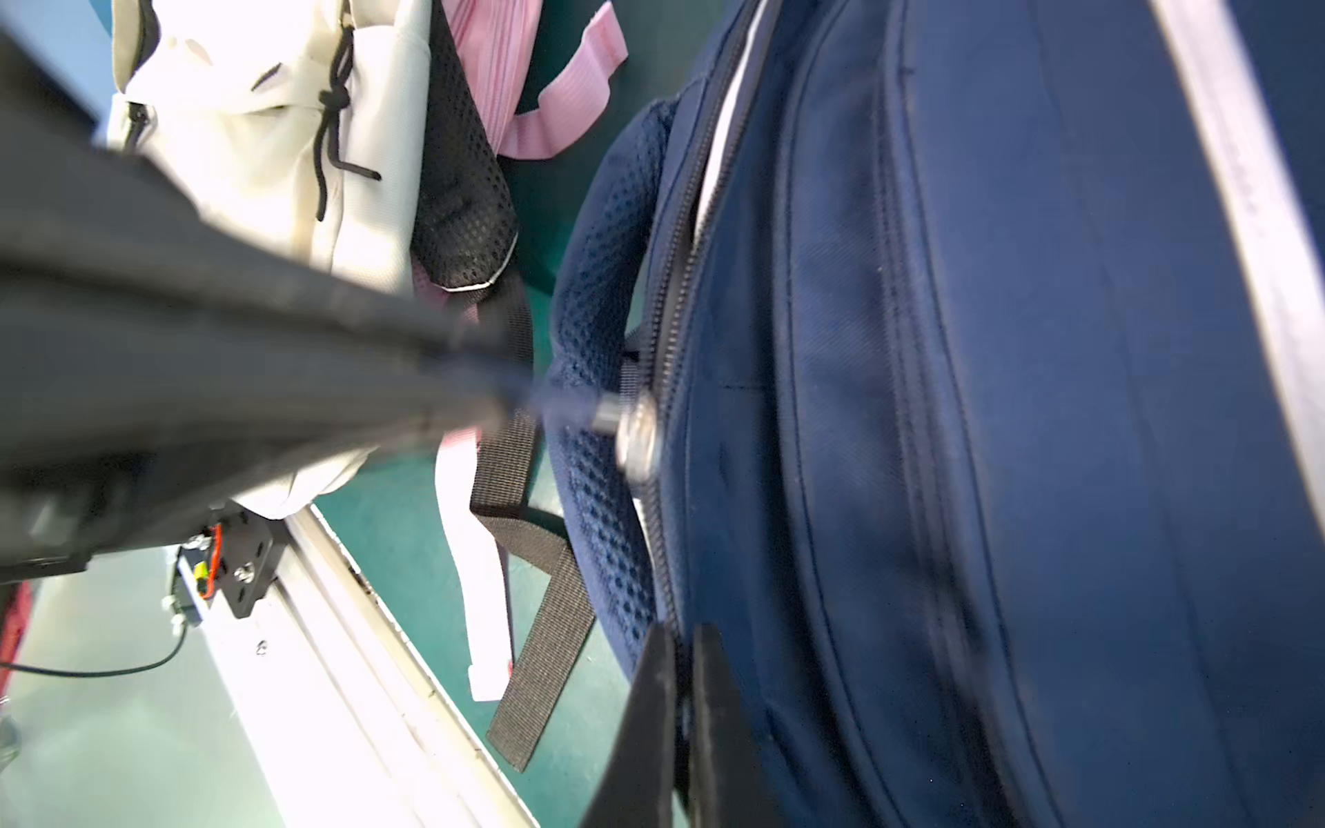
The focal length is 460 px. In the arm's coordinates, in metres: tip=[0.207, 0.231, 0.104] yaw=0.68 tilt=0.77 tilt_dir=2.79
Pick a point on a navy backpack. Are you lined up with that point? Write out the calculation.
Navy backpack: at (963, 464)
Where the gripper would land if lowered straight down: (775, 582)
Offset right in the image ~ 0.058 m
Offset up in the image ~ 0.038 m
Image right, in the arm's axes = (cos(yaw), sin(yaw)) = (cos(0.68), sin(0.68)) = (0.778, 0.629)
Image up, in the arm's axes = (-sin(yaw), cos(yaw)) = (-0.629, 0.778)
Move = offset right * image right + offset up * image up = 0.058 * (0.778, 0.629) + 0.038 * (-0.629, 0.778) = (0.021, 0.066) m
New position = tip + move = (0.207, 0.231) + (0.021, 0.066) = (0.228, 0.297) m
Length of the move = sqrt(0.021**2 + 0.066**2) = 0.069 m
Lined up (within 0.02 m)? 0.069 >= 0.02, so no
